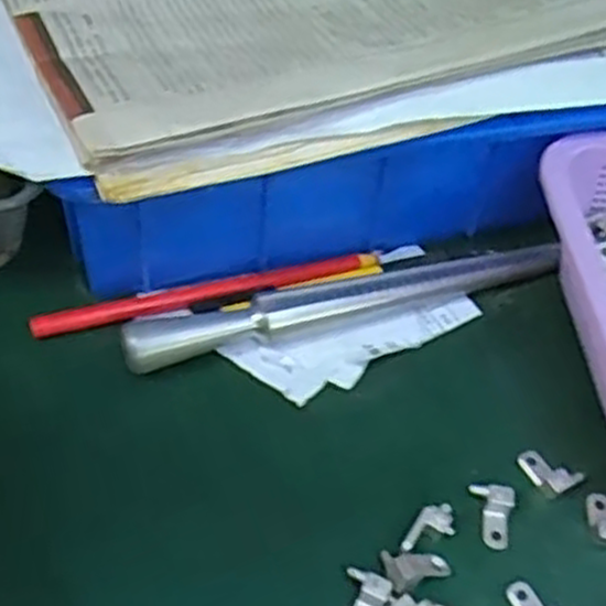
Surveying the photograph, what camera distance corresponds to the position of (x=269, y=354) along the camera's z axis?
0.394 m

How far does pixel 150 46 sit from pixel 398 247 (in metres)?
0.154

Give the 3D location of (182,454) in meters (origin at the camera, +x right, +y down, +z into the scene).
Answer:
(-0.050, 0.062, 0.364)

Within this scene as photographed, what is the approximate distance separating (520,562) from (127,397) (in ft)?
0.581

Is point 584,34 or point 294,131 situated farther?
point 584,34

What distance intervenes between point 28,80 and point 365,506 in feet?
0.730

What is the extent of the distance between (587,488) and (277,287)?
16.2cm

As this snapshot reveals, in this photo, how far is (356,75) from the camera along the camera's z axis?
36.1 centimetres

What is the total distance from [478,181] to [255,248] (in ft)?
0.362

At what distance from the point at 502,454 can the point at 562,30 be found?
192mm

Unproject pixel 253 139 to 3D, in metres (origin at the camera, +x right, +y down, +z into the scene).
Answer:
(-0.019, -0.065, 0.343)

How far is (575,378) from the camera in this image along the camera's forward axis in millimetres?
400

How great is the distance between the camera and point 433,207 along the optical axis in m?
0.420

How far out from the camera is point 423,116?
36.5 centimetres

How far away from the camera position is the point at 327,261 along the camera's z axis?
16.64 inches

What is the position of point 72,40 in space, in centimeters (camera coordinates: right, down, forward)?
(-9.8, -11.2, 37.1)

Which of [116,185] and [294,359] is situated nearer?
[116,185]

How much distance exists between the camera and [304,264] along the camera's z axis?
16.59 inches

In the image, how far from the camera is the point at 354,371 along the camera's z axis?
39.6 cm

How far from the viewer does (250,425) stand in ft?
1.231
